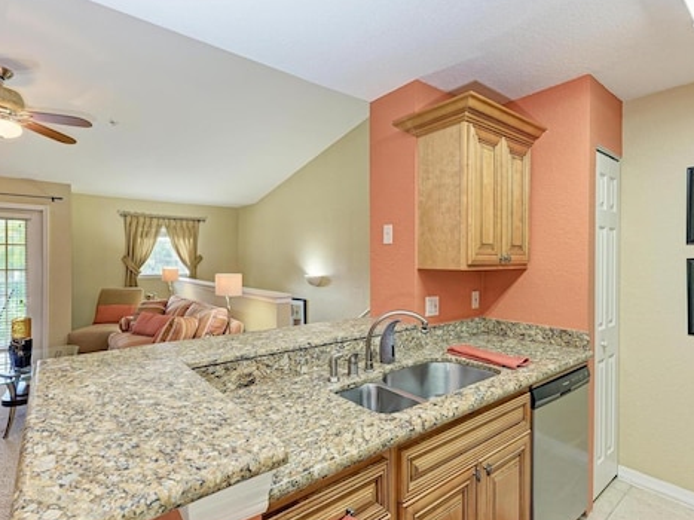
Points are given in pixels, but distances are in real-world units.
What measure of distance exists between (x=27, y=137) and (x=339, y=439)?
4929 millimetres

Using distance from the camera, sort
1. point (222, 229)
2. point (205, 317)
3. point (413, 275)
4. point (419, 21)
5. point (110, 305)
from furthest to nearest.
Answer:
point (222, 229) > point (110, 305) > point (205, 317) > point (413, 275) > point (419, 21)

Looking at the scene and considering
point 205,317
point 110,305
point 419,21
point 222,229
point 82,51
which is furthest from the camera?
point 222,229

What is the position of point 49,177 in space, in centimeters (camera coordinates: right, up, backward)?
(-399, 111, -494)

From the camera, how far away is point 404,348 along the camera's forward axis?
2076 mm

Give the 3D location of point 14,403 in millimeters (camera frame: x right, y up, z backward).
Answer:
(-2592, -1116, -2871)

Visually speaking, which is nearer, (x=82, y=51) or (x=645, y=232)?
(x=645, y=232)

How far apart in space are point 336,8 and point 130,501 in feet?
5.65

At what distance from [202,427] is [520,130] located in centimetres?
216

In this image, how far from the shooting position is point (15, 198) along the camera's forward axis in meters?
4.78

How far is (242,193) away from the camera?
22.4ft

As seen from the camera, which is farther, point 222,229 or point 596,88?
point 222,229

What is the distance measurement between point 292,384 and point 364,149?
13.3 ft

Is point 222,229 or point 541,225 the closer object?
point 541,225

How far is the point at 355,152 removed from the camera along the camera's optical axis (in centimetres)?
519

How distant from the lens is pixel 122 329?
5.18m

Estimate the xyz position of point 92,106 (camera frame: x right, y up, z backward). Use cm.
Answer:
(-245, 148, -355)

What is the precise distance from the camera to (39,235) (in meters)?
5.01

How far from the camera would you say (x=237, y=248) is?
779 centimetres

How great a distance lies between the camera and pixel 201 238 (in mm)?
7284

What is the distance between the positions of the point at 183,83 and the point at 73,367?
9.95 feet

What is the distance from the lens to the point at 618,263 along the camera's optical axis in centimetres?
243

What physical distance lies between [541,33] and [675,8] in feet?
1.60
